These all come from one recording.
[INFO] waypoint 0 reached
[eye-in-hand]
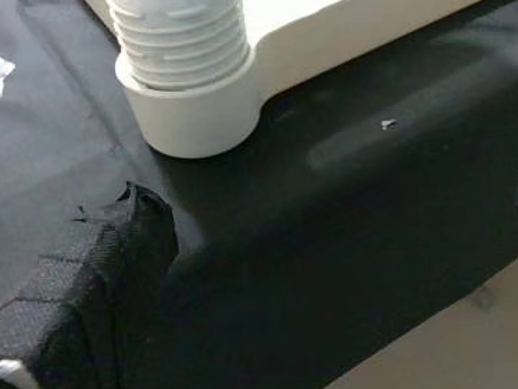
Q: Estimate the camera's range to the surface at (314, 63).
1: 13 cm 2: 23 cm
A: 2: 23 cm
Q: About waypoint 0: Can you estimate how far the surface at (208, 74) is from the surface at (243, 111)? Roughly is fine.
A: 2 cm
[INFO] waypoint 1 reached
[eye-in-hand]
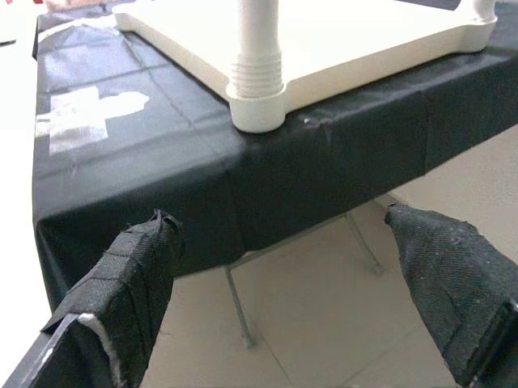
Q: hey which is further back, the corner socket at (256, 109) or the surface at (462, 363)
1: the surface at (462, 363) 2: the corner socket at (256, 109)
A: 2: the corner socket at (256, 109)
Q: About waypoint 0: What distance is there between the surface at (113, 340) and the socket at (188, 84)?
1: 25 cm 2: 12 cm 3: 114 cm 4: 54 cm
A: 2: 12 cm
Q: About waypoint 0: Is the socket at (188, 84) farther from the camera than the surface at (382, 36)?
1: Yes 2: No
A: 2: No
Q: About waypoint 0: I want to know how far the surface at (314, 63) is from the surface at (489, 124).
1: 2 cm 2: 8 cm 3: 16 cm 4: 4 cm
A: 2: 8 cm
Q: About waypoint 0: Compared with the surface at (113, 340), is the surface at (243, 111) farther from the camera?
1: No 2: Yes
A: 2: Yes
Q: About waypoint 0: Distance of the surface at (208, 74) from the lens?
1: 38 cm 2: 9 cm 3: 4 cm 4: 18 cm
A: 4: 18 cm
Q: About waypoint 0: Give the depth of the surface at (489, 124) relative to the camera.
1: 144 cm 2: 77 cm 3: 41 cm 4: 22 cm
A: 4: 22 cm
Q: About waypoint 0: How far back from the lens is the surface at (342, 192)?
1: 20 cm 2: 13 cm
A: 1: 20 cm
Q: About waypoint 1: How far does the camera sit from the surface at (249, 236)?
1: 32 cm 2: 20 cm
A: 1: 32 cm
